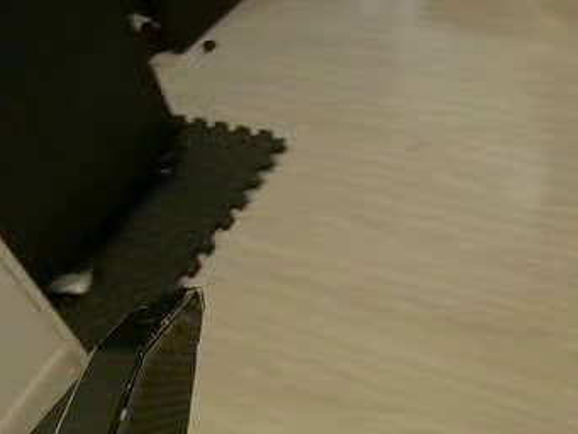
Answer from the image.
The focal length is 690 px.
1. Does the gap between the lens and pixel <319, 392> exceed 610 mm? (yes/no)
Yes
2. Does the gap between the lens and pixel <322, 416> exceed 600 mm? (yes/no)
Yes
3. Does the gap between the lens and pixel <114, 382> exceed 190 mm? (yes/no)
No
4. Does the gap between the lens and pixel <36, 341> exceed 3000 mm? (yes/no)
No
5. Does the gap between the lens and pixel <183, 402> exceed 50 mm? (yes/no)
Yes
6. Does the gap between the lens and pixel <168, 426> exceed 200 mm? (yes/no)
No
